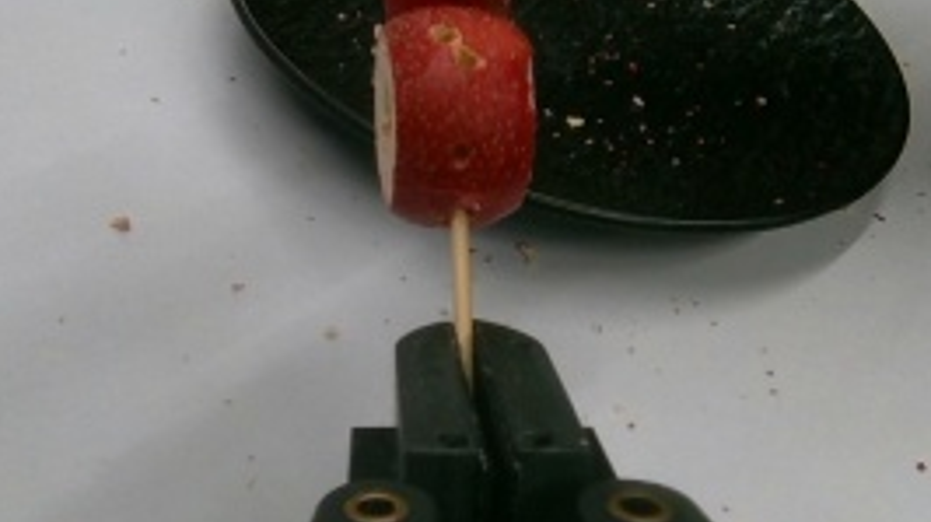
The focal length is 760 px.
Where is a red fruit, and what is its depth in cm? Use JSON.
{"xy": [453, 54], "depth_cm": 8.7}
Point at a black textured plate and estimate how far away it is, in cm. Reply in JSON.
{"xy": [722, 85], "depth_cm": 23.6}
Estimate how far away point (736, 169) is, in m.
0.202
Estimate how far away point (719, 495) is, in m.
0.157
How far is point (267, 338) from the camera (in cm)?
16.4
